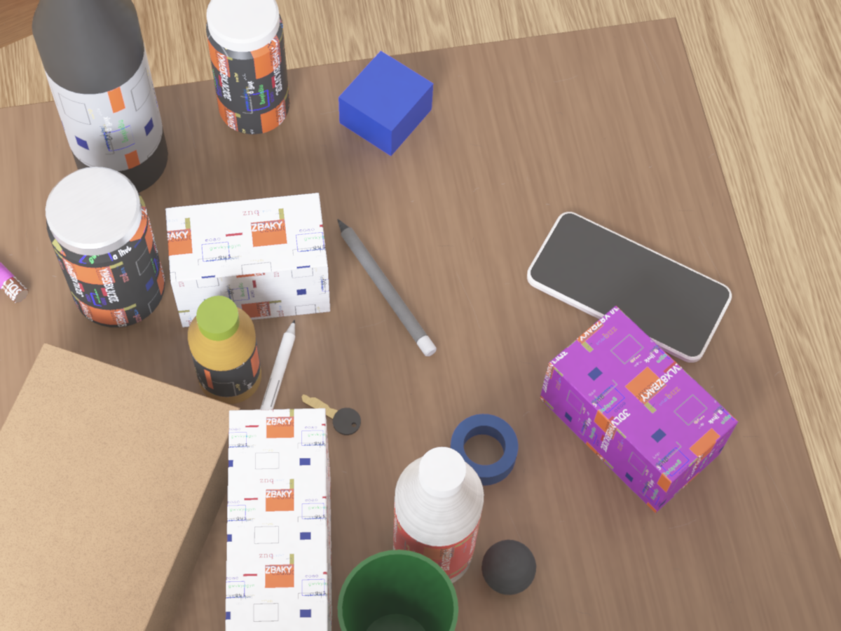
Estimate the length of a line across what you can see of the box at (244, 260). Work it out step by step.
Actual span ≈ 11.6 cm
Edges: (170, 268), (325, 252)
Span in pixels = √((325 - 170)² + (268 - 252)²) = 156 px
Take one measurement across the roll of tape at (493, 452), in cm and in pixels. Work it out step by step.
Actual span ≈ 5.3 cm
Edges: (464, 419), (510, 472)
Span in pixels = √((510 - 464)² + (472 - 419)²) = 70 px
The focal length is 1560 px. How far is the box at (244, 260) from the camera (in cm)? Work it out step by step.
Depth = focal length × actual span / span in pixels = 1560 × 11.6 / 156 = 116.0 cm
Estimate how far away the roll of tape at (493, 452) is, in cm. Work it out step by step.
Depth = focal length × actual span / span in pixels = 1560 × 5.3 / 70 = 118.1 cm
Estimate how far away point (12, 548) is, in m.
1.08
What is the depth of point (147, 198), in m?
1.28
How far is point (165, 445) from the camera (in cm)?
111.2
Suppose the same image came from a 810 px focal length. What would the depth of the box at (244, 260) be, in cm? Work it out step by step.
Depth = focal length × actual span / span in pixels = 810 × 11.6 / 156 = 60.2 cm
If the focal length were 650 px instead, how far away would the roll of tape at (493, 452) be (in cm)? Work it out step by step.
Depth = focal length × actual span / span in pixels = 650 × 5.3 / 70 = 49.2 cm
